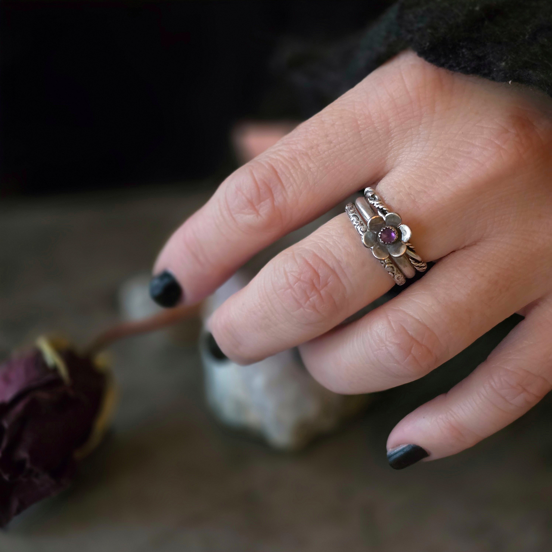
Looking at the rose stem seen at x=141, y=326 and the stacked silver ring seen at x=384, y=236, what sits nearer the lens is the stacked silver ring.
The longest visible dimension of the stacked silver ring seen at x=384, y=236 is 2.0 cm.
From the white stone seen at x=271, y=392 to the rose stem seen at x=141, y=326 it is 4.1 cm.
